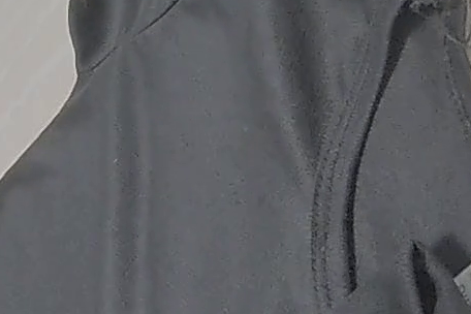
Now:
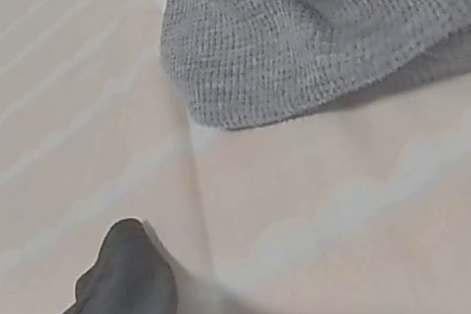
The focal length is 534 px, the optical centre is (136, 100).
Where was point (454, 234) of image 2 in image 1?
out of view
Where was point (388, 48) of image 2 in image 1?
out of view
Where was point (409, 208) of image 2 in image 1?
out of view
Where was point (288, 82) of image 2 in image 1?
out of view
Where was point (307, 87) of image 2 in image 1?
out of view
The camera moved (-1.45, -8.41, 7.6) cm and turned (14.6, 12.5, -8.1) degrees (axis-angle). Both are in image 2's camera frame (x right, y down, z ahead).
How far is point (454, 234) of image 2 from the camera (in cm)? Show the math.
Match in image 1: out of view, so can't triangulate
Depth by eye ≈ 13.6 cm
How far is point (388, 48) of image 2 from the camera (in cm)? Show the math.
Match in image 1: out of view, so can't triangulate
Depth by eye ≈ 15.6 cm
